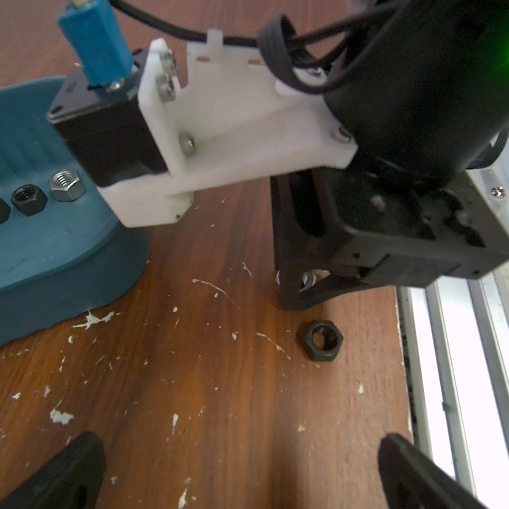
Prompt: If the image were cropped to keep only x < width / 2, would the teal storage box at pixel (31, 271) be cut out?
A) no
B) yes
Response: A

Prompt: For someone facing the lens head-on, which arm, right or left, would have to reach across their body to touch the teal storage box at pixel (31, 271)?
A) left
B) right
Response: A

